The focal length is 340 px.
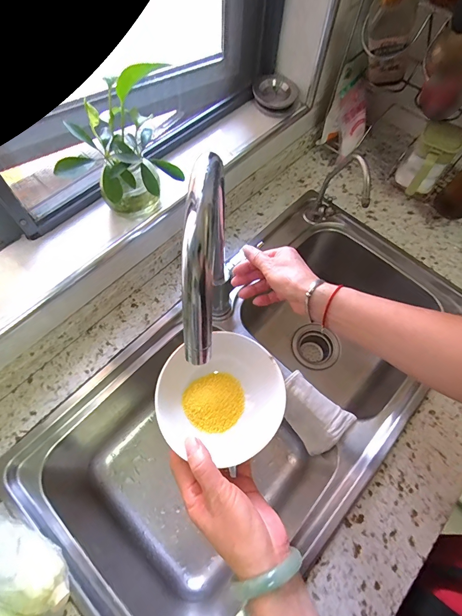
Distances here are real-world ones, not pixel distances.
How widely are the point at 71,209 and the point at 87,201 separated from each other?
29 millimetres

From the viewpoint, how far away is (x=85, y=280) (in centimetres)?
52.1

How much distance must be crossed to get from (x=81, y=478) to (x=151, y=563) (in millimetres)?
187

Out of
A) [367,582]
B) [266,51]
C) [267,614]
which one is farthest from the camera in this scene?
[266,51]

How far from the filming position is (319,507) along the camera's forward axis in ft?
1.56

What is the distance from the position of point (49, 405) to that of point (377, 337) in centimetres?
47.5

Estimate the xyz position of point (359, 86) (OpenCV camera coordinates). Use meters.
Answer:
(0.245, -0.424, 0.646)

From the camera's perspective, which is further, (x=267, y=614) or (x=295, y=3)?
(x=295, y=3)

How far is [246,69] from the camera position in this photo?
647 millimetres

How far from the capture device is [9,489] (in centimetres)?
45.8

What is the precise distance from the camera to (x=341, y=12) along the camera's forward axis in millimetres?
558

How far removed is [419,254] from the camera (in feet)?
2.17

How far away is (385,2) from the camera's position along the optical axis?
445 millimetres

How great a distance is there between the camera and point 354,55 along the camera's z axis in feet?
1.96

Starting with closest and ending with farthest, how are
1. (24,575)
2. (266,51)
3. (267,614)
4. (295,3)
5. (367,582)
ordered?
(267,614), (24,575), (367,582), (295,3), (266,51)

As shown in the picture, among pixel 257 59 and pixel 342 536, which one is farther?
pixel 257 59

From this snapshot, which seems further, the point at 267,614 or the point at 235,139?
the point at 235,139

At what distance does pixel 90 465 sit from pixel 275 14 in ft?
2.85

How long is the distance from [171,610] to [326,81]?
3.108 ft

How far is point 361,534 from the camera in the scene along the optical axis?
0.46 metres

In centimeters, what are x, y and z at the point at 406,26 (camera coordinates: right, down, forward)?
(26.1, -41.9, 50.4)

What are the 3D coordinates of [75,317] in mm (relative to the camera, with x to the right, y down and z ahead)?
(-244, 15, 532)

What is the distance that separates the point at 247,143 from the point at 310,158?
18.6cm
